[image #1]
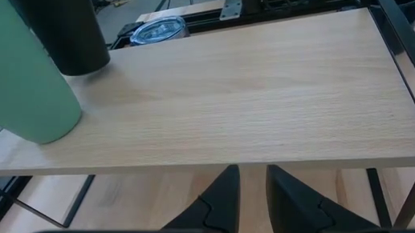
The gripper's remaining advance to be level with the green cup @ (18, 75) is 4.3 inches.
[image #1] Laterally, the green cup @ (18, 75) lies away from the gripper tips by 6.9 inches to the left.
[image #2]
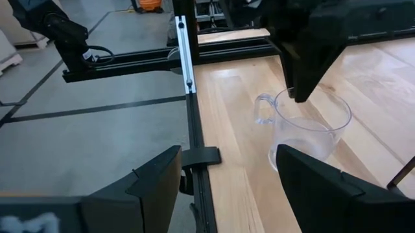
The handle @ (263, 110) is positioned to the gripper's right.
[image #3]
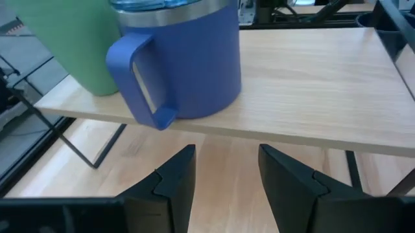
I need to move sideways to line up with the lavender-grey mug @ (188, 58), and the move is 1.0 inches to the left.
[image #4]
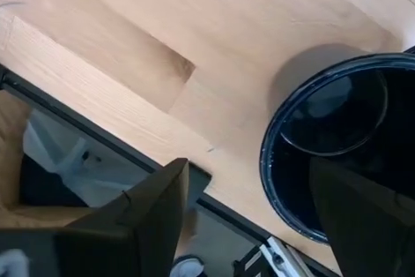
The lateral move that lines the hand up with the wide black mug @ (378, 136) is 4.1 inches to the right.
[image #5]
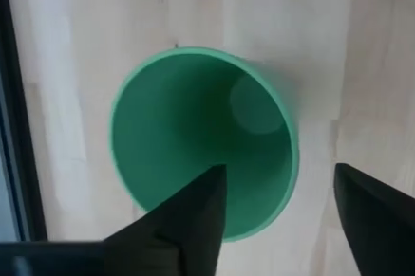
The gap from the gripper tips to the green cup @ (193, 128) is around 3.5 inches.
